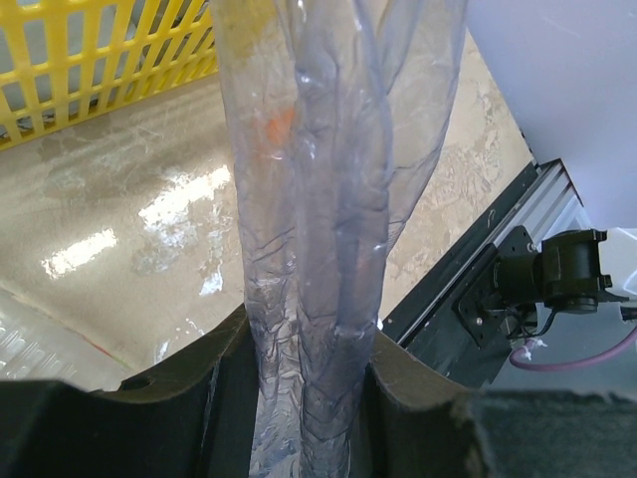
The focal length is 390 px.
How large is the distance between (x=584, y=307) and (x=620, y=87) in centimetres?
36.4

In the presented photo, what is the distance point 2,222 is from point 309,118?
0.954ft

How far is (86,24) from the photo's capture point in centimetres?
17.3

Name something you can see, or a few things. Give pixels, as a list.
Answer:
- crushed clear bottle (318, 249)

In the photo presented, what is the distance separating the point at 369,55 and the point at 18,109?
0.242 meters

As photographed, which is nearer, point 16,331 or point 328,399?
point 328,399

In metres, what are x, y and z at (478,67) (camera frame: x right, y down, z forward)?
(0.241, -0.275, 0.604)

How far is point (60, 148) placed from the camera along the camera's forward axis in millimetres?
290

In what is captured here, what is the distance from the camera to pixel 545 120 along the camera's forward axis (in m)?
0.652

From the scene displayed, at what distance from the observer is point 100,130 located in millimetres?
306

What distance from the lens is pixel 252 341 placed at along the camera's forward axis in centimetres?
11.5

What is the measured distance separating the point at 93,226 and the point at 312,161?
277mm

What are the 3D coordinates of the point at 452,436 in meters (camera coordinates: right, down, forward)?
(0.014, 0.021, 0.041)

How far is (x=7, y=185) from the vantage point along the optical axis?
26.9 centimetres

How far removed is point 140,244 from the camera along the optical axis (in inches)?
12.15

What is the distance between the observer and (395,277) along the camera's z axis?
0.442 metres

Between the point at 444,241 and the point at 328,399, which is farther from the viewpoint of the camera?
the point at 444,241

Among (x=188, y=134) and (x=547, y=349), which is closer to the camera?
(x=188, y=134)
